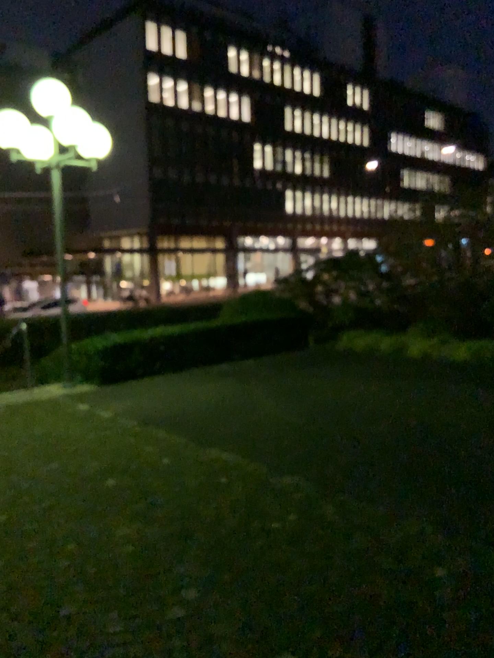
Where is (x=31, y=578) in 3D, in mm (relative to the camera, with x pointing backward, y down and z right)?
(-2895, 1331, -1114)

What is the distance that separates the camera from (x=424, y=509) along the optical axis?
3.59m

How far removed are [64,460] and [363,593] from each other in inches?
116

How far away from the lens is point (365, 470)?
14.1ft

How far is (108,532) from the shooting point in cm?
337

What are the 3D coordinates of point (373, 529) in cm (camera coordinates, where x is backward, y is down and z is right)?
(-331, 123, 75)

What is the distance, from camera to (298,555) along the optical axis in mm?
3045

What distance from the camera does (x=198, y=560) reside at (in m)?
3.02

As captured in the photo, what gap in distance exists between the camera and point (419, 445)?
4.82 meters

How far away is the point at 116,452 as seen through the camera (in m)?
4.89

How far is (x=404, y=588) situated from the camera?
2.69 meters

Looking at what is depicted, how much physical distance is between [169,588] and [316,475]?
5.67 ft

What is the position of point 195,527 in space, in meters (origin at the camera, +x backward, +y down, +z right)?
(-3.42, 1.26, -0.31)

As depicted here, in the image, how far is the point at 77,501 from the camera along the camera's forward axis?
3850 millimetres
